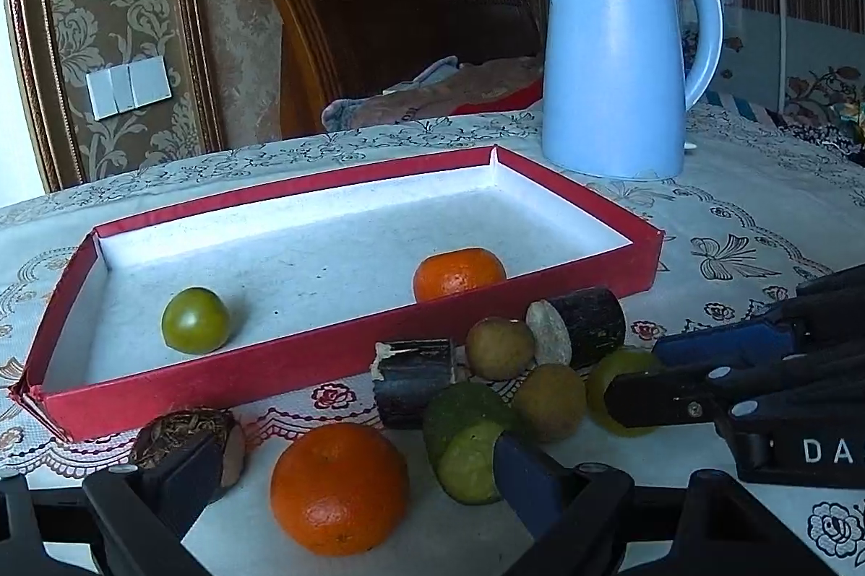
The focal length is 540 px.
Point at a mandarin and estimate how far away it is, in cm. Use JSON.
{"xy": [459, 273], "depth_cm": 24.4}
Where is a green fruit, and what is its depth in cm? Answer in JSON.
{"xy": [196, 320], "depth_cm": 24.8}
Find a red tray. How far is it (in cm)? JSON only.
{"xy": [337, 352], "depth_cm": 22.6}
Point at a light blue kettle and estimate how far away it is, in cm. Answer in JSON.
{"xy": [618, 60], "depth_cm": 40.5}
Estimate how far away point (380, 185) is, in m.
0.398
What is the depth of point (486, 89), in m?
1.416
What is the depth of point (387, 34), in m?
1.417
